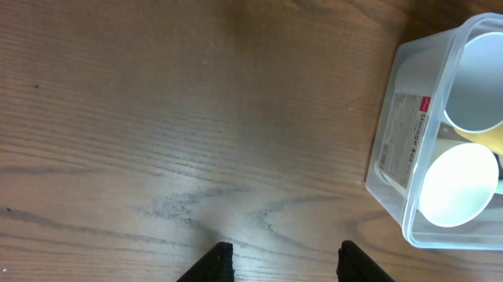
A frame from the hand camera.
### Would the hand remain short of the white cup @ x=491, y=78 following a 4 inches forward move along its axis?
yes

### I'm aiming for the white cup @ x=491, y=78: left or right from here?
right

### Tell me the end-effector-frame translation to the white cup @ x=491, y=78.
7.2 inches to the right, 1.1 inches up, 6.8 inches forward

